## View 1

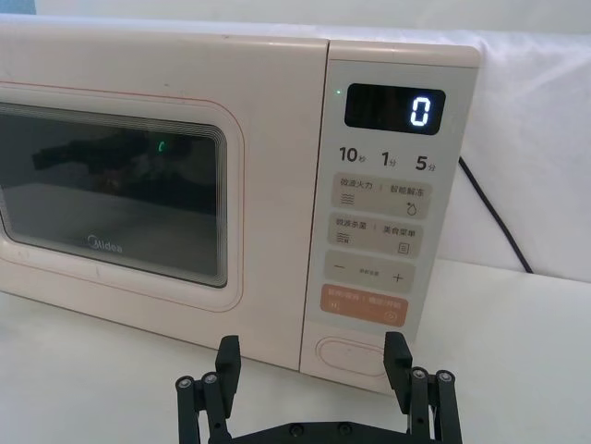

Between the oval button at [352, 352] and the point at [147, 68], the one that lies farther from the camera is the oval button at [352, 352].
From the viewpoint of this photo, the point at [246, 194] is 24.1cm away.
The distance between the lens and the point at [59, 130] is 26.8cm.
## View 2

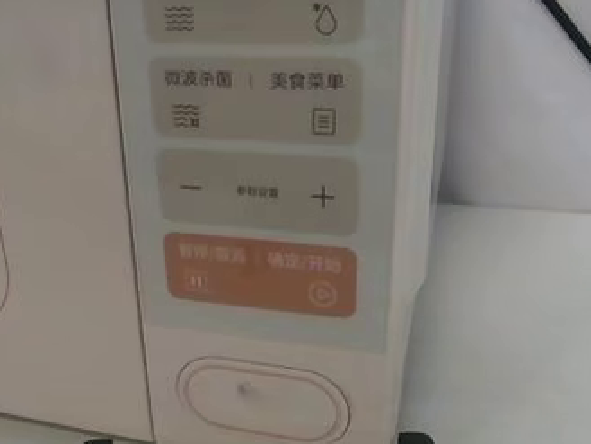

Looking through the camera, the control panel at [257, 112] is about 18.7cm away.
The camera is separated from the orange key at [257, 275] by 20.7cm.
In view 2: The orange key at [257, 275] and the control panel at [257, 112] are 4.9cm apart.
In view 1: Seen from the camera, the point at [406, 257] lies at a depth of 22.5cm.
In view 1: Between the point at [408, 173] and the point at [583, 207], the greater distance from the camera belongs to the point at [583, 207].
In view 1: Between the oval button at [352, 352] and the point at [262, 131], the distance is 16.6cm.
